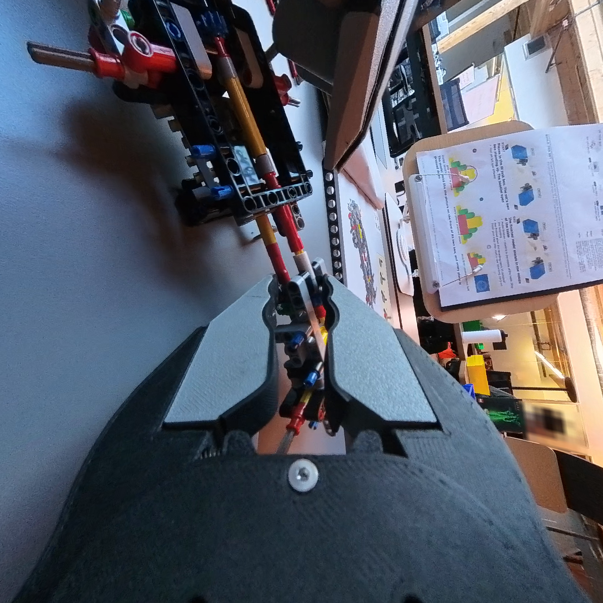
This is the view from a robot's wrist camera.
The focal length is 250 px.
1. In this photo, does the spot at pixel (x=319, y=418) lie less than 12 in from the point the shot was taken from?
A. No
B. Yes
B
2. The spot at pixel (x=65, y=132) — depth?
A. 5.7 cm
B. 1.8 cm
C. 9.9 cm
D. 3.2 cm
C
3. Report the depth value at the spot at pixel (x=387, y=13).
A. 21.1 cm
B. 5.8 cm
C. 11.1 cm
C
